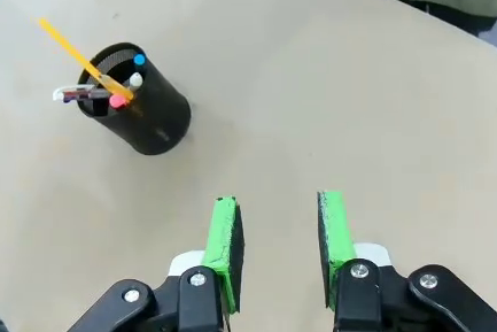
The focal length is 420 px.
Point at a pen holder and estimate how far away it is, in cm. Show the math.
Position in the image: (154, 121)
Edges: (114, 132), (157, 71)
Size in the image = √((157 − 114)² + (132 − 71)²) = 75 px
Physical size ≈ 7.1 cm
Depth = focal length × physical size / size in the image = 420 × 7.1 / 75 = 39.8 cm
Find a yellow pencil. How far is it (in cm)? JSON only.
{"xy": [116, 89], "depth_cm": 33.4}
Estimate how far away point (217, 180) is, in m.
0.407
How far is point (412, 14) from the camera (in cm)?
43.3
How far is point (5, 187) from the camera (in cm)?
47.1
